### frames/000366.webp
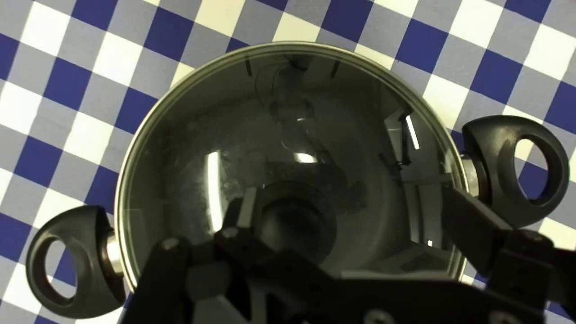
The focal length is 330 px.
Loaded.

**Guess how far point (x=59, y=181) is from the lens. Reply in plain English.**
The distance from the camera to point (x=59, y=181) is 35.5 cm.

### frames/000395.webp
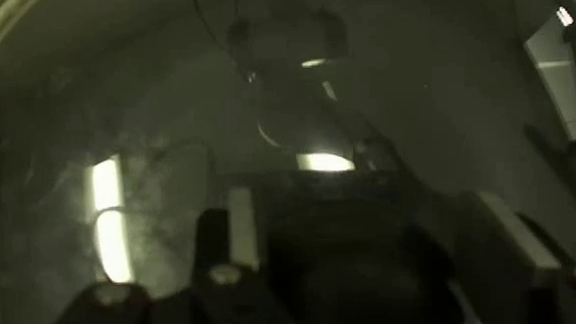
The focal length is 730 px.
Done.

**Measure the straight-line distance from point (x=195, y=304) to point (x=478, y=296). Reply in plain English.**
Point (x=195, y=304) and point (x=478, y=296) sit about 7.1 cm from each other.

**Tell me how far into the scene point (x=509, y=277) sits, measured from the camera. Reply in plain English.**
The range from the camera to point (x=509, y=277) is 14.8 cm.

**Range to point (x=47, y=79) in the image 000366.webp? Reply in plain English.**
The distance from the camera to point (x=47, y=79) in the image 000366.webp is 34.8 cm.

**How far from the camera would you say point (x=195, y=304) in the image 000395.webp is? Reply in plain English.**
From where the picture was taken, point (x=195, y=304) in the image 000395.webp is about 12.3 cm away.

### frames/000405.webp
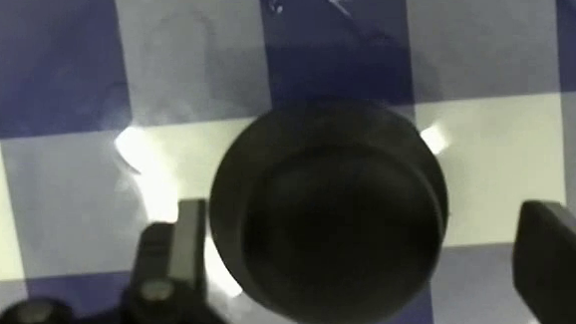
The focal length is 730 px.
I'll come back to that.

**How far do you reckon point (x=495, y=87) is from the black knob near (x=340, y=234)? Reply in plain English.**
The segment joining point (x=495, y=87) and the black knob near (x=340, y=234) has a length of 7.6 cm.

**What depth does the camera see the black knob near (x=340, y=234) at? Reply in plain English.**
The distance from the camera to the black knob near (x=340, y=234) is 17.2 cm.

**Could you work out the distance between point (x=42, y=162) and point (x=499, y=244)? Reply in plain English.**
The 3D distance between point (x=42, y=162) and point (x=499, y=244) comes to 14.1 cm.

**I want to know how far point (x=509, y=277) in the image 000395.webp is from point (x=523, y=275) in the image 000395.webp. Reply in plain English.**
The estimated distance from point (x=523, y=275) in the image 000395.webp to point (x=509, y=277) in the image 000395.webp is 0.7 cm.

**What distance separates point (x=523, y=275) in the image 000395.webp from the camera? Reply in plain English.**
The camera depth at point (x=523, y=275) in the image 000395.webp is 14.2 cm.

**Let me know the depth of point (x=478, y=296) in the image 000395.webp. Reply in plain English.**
Looking through the camera, point (x=478, y=296) in the image 000395.webp is about 16.4 cm away.

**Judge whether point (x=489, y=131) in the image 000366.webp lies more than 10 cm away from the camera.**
Yes.

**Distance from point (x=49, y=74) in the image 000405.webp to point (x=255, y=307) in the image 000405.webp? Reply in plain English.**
The distance of point (x=255, y=307) in the image 000405.webp from point (x=49, y=74) in the image 000405.webp is about 9.5 cm.

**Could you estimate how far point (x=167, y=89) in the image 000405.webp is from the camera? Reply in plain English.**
The z-distance from the camera to point (x=167, y=89) in the image 000405.webp is 21.4 cm.

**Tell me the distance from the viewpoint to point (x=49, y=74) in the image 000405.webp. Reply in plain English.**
The z-distance from the camera to point (x=49, y=74) in the image 000405.webp is 21.1 cm.

